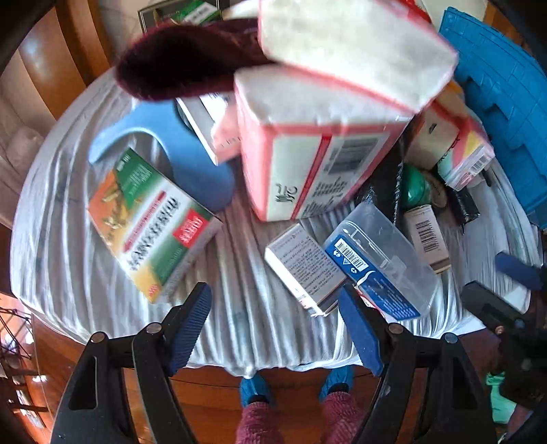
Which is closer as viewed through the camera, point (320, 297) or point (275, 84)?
point (275, 84)

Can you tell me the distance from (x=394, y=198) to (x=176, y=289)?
7.32 inches

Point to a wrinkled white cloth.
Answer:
[85,273]

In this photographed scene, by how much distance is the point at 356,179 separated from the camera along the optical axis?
0.413 feet

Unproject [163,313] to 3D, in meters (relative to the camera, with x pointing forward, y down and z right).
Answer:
(0.143, 0.067, -0.088)

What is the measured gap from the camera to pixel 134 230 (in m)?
0.15

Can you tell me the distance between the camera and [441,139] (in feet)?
0.47

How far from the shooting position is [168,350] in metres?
0.06

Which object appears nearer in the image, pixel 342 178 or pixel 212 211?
pixel 342 178

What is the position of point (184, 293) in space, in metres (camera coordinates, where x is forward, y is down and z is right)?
(0.150, 0.049, -0.069)

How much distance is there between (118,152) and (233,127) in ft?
0.65

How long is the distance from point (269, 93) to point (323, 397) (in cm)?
91.0

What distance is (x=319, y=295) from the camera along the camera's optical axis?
0.13 m

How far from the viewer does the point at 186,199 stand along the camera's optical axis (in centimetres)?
15.0

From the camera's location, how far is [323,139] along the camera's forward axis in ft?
0.27

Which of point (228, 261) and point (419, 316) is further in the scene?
point (228, 261)

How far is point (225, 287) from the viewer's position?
151 millimetres

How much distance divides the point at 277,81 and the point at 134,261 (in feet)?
0.52
